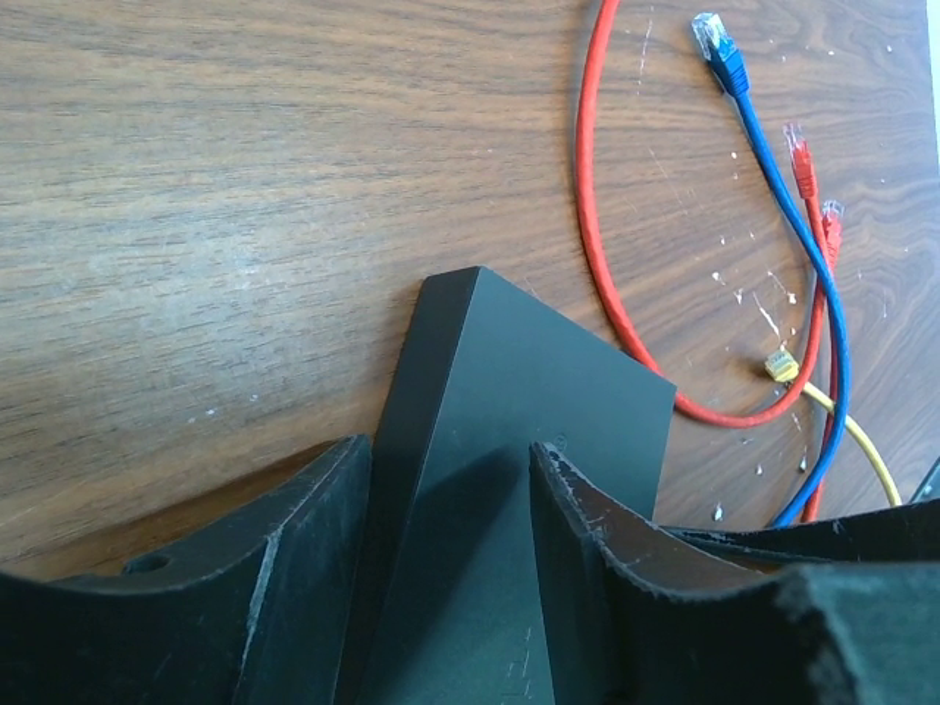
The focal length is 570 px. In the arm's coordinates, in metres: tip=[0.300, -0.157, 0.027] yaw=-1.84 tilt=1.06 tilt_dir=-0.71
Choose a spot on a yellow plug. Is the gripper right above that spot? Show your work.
Yellow plug: pixel (782, 366)
Going straight down, the gripper lands at: (447, 451)
Offset right in the picture ≈ 0.229 m
Offset up in the picture ≈ 0.031 m
Picture right, in the arm's axes = (cos(yaw), sin(yaw)) = (cos(-1.84), sin(-1.84)) = (-0.266, -0.964)
Picture up, in the arm's axes = (-sin(yaw), cos(yaw)) = (0.964, -0.266)
Move = offset right × picture right + offset up × picture up = 0.229 × (-0.266, -0.964) + 0.031 × (0.964, -0.266) = (-0.031, -0.229) m
New position = tip + move = (0.300, -0.157) + (-0.031, -0.229) = (0.269, -0.386) m
Length of the move = √((-0.031)² + (-0.229)²) = 0.231 m
Lined up (within 0.02 m)? 0.231 ≥ 0.02, so no
